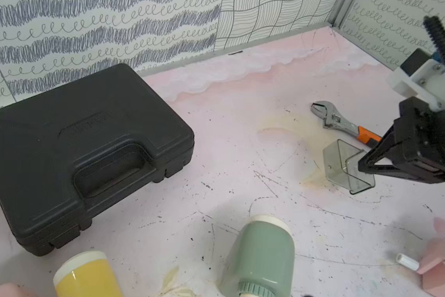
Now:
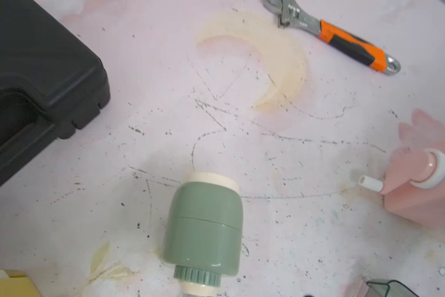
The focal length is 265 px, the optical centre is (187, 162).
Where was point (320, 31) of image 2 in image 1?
[358, 134]
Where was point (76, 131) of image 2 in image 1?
[164, 178]
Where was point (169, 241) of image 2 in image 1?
[236, 259]
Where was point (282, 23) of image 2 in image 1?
[326, 125]
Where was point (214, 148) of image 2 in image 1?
[267, 209]
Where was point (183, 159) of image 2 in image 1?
[242, 213]
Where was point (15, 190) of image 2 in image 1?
[115, 214]
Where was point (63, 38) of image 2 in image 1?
[171, 115]
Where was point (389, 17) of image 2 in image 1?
hidden
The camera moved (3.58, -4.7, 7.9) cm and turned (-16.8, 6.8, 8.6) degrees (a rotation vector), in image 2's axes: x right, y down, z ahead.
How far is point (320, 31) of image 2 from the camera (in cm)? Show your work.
In image 1: (358, 134)
Lens distortion: small, but non-square pixels can throw off triangulation
Depth by eye ~ 36.1 cm
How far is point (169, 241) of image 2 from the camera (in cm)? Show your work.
In image 1: (236, 259)
Lens distortion: small, but non-square pixels can throw off triangulation
Depth by eye ~ 18.7 cm
